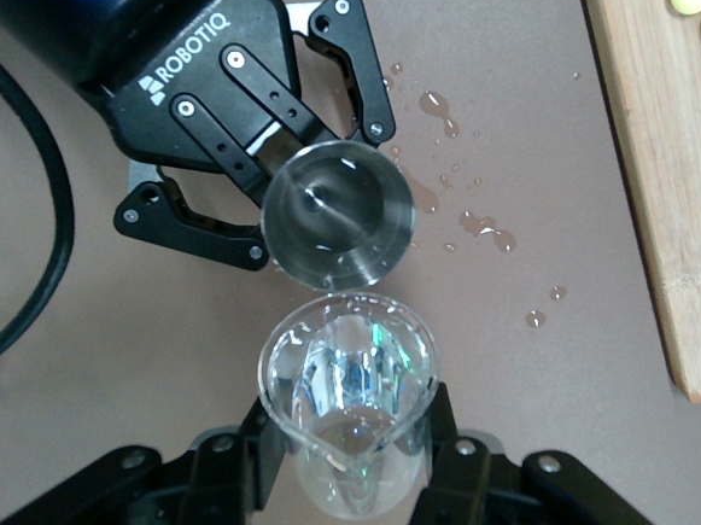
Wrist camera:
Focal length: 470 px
Q1. At which pixel can you see the metal cup, and how far away, in mm?
A1. column 338, row 226, 140 mm

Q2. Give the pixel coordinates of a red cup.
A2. No red cup in view, so I can't say.

